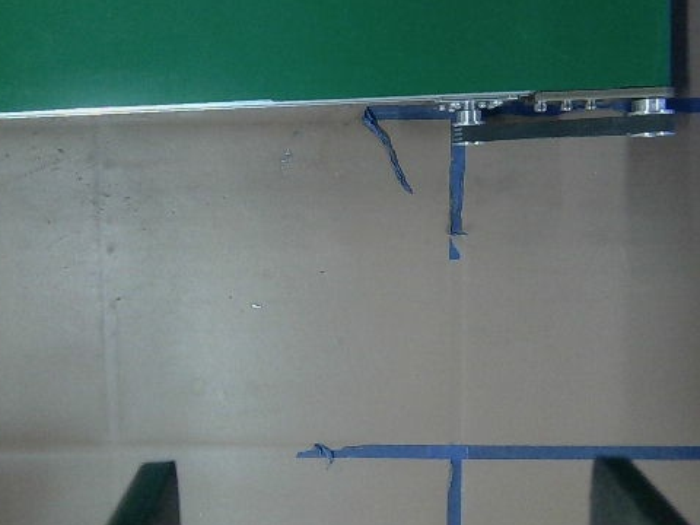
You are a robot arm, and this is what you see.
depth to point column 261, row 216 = 47 cm
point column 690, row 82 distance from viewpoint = 45 cm
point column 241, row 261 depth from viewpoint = 48 cm
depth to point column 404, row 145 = 46 cm
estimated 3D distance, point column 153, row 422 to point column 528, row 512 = 28 cm
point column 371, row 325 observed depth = 48 cm
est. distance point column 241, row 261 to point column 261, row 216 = 4 cm
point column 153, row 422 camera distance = 49 cm
